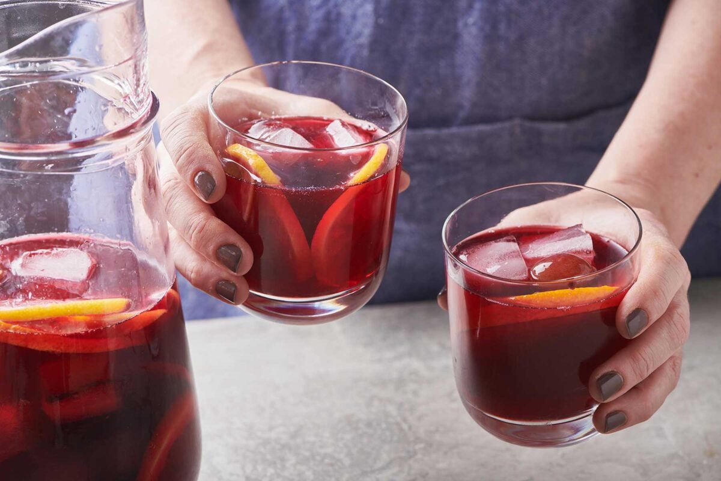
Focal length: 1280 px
The short drinking glass at <536, 304> and the citrus wedge in drink at <354, 227> sit about eighty-six millimetres from each other.
For the citrus wedge in drink at <354, 227> versus the floating ice cube at <55, 264>, the larger object is the citrus wedge in drink.
Edge to edge, the short drinking glass at <536, 304> spans seventy-three millimetres.
